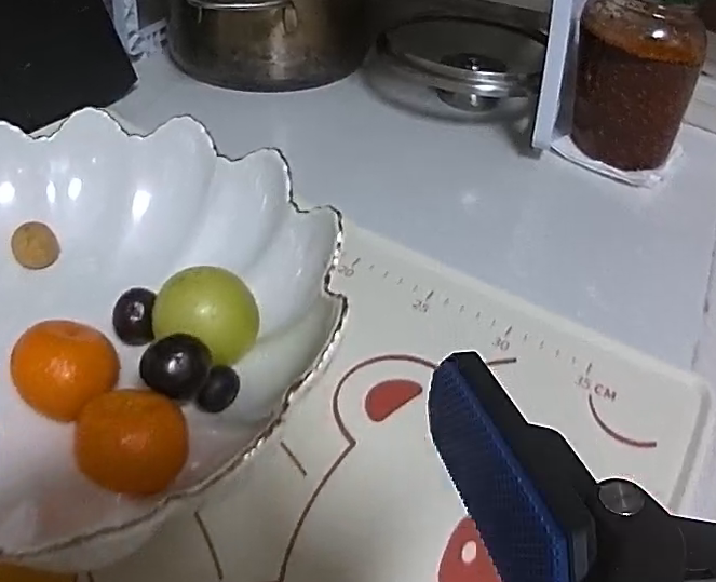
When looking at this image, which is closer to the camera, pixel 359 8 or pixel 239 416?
pixel 239 416

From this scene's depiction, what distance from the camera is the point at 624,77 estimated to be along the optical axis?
1.434ft

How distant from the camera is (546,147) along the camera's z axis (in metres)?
0.474

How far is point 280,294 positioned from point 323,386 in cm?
4.9

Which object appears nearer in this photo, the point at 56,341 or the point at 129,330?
the point at 56,341

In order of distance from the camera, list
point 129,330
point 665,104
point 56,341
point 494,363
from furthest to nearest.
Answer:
point 665,104 → point 494,363 → point 129,330 → point 56,341

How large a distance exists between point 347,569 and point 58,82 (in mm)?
405

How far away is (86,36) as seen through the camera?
45.8cm

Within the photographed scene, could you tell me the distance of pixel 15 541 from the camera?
8.69 inches

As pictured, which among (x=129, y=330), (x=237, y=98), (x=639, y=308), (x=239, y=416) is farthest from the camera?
(x=237, y=98)

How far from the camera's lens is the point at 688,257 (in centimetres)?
41.3

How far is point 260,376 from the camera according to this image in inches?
11.39

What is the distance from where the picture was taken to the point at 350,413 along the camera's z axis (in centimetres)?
30.7

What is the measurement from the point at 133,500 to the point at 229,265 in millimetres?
144

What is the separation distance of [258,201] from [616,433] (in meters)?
0.216

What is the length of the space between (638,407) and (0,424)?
30.5 cm

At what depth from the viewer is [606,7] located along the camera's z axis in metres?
0.430

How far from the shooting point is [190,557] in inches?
9.57

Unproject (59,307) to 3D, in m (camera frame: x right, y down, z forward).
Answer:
(-0.156, 0.012, 0.328)

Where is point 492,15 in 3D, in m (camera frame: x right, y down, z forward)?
(0.140, -0.258, 0.601)

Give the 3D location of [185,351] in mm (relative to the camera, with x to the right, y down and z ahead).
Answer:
(-67, 25, 256)

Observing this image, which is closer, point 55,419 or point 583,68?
point 55,419

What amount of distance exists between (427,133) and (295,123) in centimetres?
10.6
